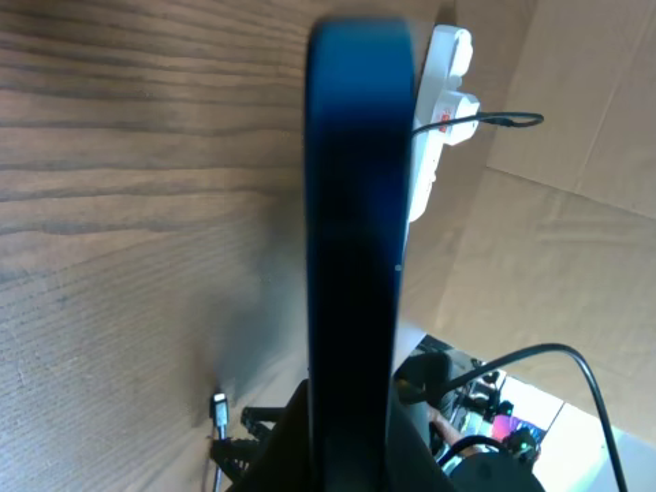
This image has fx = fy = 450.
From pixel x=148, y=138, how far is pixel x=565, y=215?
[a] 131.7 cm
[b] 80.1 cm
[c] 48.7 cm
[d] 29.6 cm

[b]

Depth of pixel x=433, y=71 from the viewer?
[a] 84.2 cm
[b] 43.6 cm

[b]

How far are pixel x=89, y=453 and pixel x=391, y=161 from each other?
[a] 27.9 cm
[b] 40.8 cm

[a]

